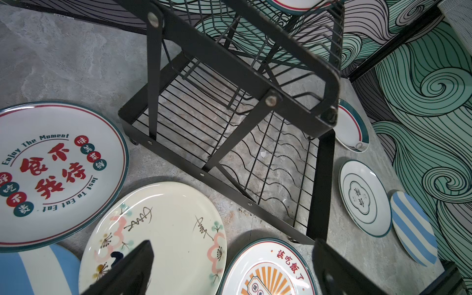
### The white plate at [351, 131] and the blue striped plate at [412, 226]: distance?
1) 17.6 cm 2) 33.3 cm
2)

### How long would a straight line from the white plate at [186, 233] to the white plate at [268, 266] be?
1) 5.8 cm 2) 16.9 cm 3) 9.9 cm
2)

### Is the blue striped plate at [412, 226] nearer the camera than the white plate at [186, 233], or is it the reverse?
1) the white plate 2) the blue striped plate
1)

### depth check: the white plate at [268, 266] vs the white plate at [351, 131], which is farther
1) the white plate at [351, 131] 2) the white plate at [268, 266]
1)

